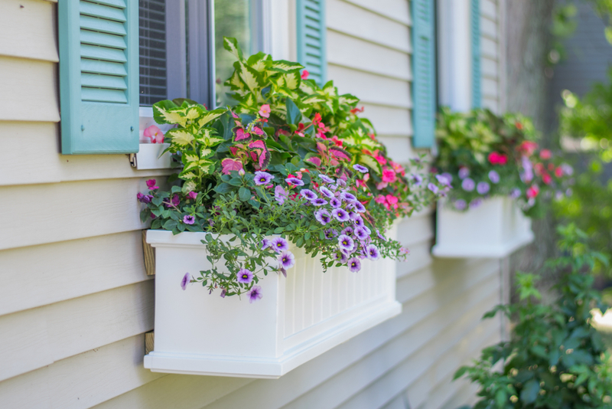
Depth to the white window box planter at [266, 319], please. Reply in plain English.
Relative to the camera, the white window box planter at [266, 319] sits at a depth of 185 centimetres.
